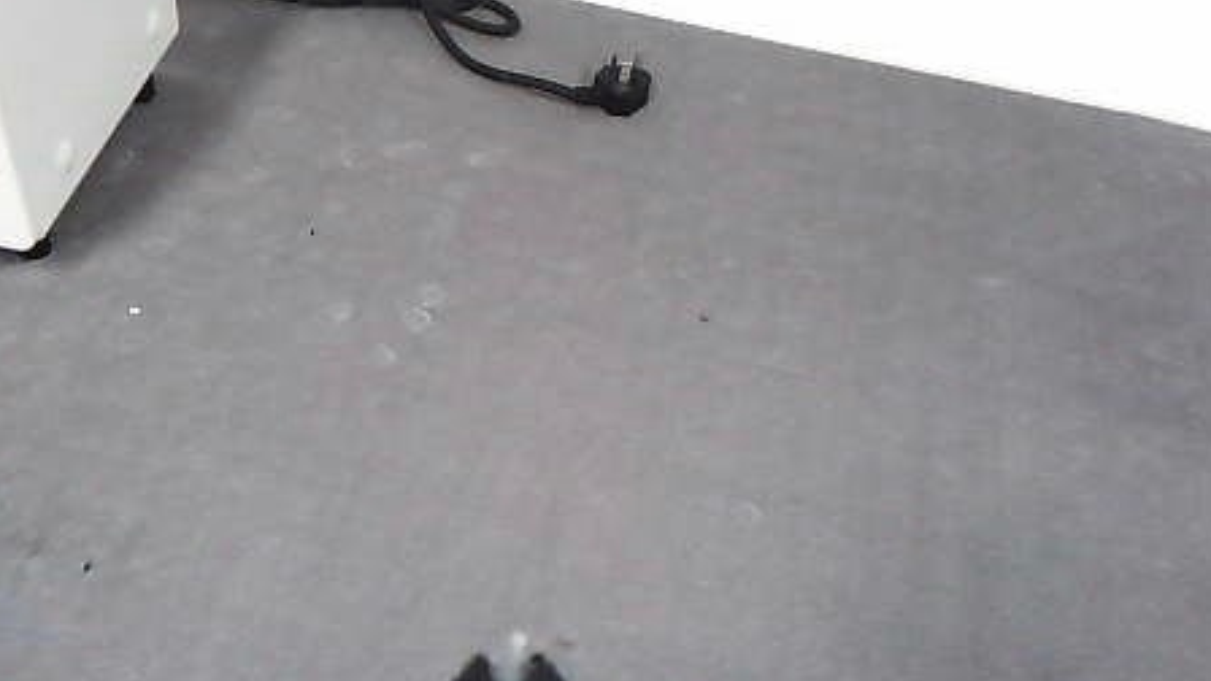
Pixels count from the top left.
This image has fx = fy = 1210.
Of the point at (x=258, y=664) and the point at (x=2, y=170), the point at (x=2, y=170) is higher.
